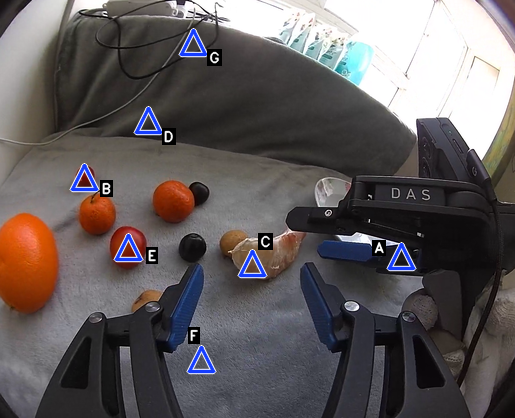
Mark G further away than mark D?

no

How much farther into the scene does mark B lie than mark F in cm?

roughly 5.1 cm

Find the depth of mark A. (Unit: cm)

roughly 14.6 cm

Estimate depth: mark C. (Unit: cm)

roughly 15.4 cm

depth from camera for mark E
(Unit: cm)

roughly 13.0 cm

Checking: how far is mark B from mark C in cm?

roughly 19.4 cm

